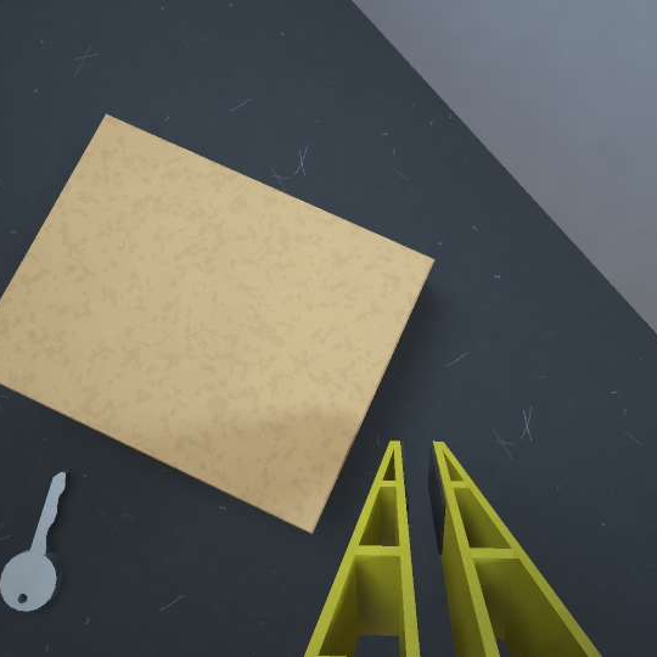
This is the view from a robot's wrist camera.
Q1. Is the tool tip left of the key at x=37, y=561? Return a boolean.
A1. False

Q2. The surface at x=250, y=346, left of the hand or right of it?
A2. Left

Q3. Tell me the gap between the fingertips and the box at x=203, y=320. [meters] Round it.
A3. ~0.09 m

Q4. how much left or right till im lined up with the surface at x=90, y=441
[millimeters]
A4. Left 140 mm

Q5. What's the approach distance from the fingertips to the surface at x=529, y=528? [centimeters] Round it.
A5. ~3 cm

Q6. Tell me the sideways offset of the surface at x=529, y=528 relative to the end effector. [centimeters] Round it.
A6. Right 6 cm

